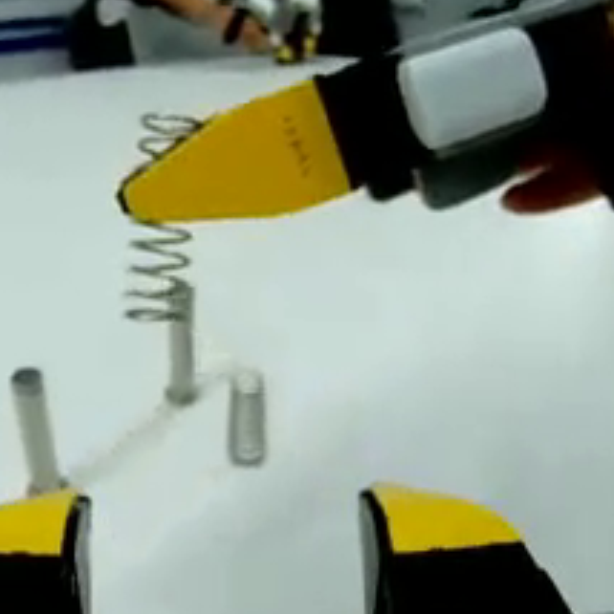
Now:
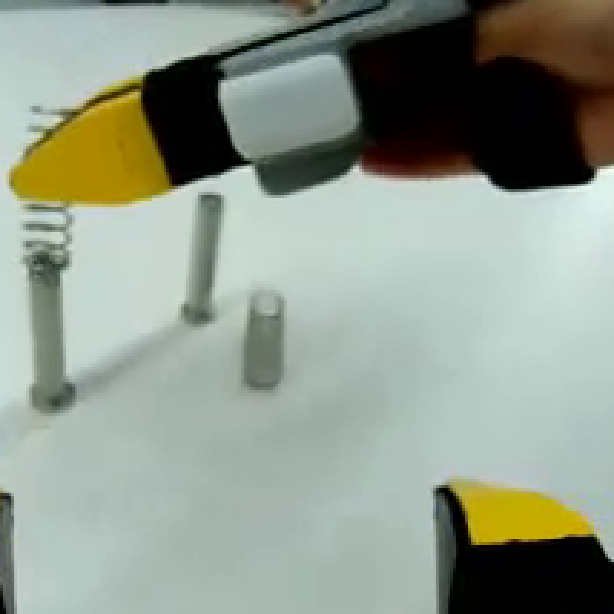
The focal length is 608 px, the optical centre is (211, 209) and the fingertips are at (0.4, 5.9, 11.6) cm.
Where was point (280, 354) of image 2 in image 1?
[263, 429]
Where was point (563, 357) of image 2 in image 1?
[549, 397]
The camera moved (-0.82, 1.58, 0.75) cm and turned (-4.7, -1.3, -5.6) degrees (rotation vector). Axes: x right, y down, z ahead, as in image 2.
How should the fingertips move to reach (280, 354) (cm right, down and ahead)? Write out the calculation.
Match in image 1: (263, 429)
Lens distortion: too large to triangulate
Depth ≈ 24.5 cm
Right of the camera ≈ 2.8 cm
Down from the camera ≈ 6.0 cm
Offset = (right, down, depth) - fingertips = (2.8, 6.0, 24.5) - (0.4, 5.9, 11.6) = (2.4, 0.1, 12.9) cm
Between the fingers? no
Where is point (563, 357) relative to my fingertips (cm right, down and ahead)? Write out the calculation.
Match in image 1: (549, 397)
Lens distortion: too large to triangulate
Depth ≈ 26.4 cm
Right of the camera ≈ 17.8 cm
Down from the camera ≈ 7.5 cm
Offset = (right, down, depth) - fingertips = (17.8, 7.5, 26.4) - (0.4, 5.9, 11.6) = (17.4, 1.6, 14.8) cm
Between the fingers? no
